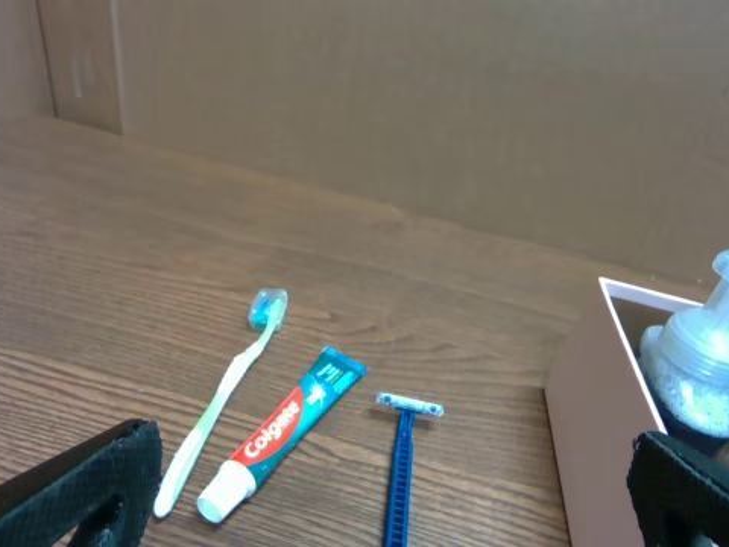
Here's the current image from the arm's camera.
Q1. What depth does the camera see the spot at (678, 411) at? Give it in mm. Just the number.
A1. 233

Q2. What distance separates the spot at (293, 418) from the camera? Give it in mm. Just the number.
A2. 289

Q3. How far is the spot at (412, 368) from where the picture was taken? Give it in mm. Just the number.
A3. 370

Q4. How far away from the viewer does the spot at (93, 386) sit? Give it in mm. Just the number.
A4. 306

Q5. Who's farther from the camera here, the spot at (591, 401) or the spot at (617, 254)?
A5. spot at (617, 254)

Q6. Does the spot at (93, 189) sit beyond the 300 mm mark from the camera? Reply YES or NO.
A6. YES

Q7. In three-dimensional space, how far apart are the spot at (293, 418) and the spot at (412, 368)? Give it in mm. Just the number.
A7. 113

